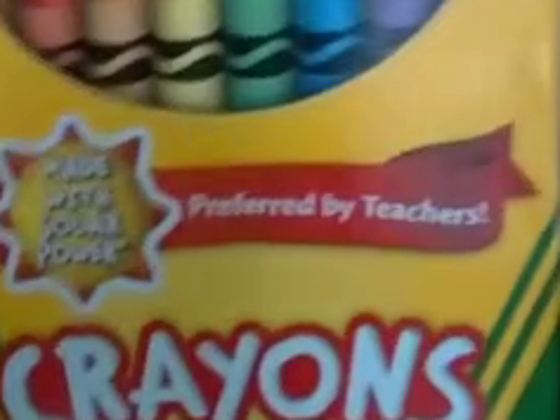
**Question:** Next, the distance between the surface at (523, 46) and the yellow-green Crayola crayon box at (237, 152). In cm, please.
**Answer:** Somewhere around 3.0 centimetres.

**Question:** Next, the distance between the surface at (537, 140) and the surface at (376, 109). In cm, please.
**Answer:** Somewhere around 1.6 centimetres.

**Question:** Next, the distance between the surface at (296, 241) and the surface at (55, 270). In cm, please.
**Answer:** Somewhere around 2.5 centimetres.

**Question:** Next, the distance between the surface at (513, 93) and the surface at (206, 204). In cm, please.
**Answer:** Somewhere around 3.2 centimetres.

**Question:** Estimate how far from the lens the surface at (296, 241) is. In cm, please.
**Answer:** Looks like 7.9 centimetres.

